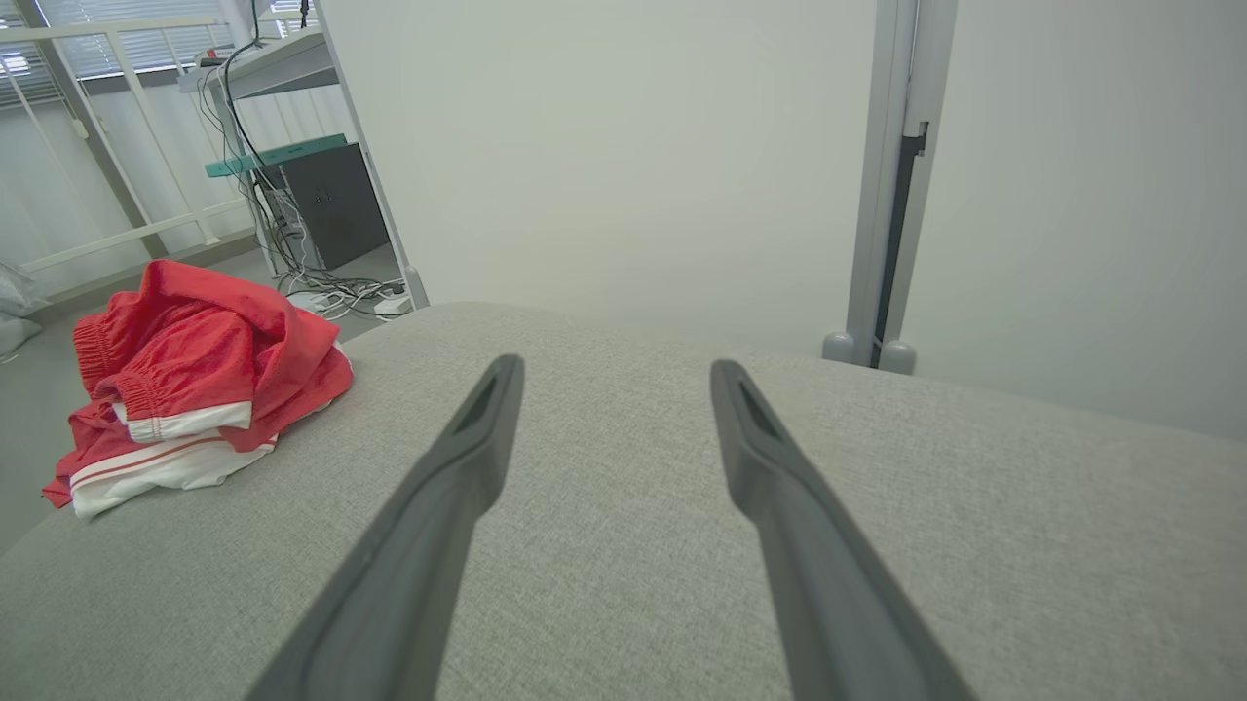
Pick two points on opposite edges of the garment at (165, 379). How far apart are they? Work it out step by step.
True size ≈ 15.4 cm
Opposite edges: (107, 307), (237, 468)
Size in pixels = √((237 - 107)² + (468 - 307)²) = 207 px
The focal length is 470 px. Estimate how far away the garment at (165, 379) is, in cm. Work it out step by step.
Depth = focal length × true size / size in pixels = 470 × 15.4 / 207 = 35.0 cm
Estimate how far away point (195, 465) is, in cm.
33.4
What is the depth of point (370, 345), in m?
0.51
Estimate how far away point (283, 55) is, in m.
1.14
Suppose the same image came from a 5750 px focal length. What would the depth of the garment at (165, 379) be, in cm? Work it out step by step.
Depth = focal length × true size / size in pixels = 5750 × 15.4 / 207 = 427.8 cm
